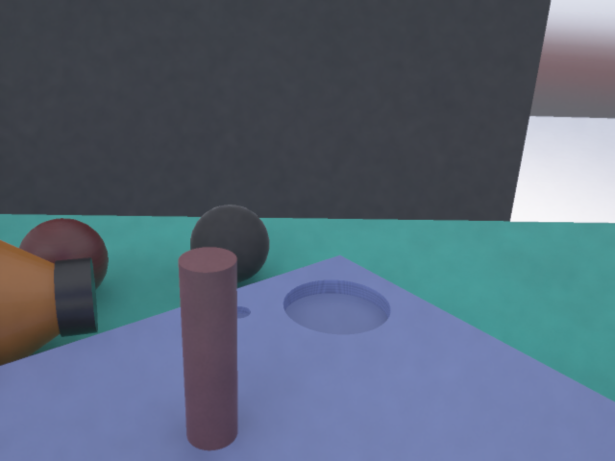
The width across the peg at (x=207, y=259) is 15mm.
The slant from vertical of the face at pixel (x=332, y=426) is 90 degrees.
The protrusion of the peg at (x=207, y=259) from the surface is 57mm.
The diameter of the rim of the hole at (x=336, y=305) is 45mm.
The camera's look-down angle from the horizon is 23 degrees.
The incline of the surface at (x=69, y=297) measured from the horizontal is 61 degrees.
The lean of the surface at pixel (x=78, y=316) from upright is 2 degrees.
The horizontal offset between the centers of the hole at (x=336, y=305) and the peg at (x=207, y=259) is 88mm.
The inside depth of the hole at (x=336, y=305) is 7mm.
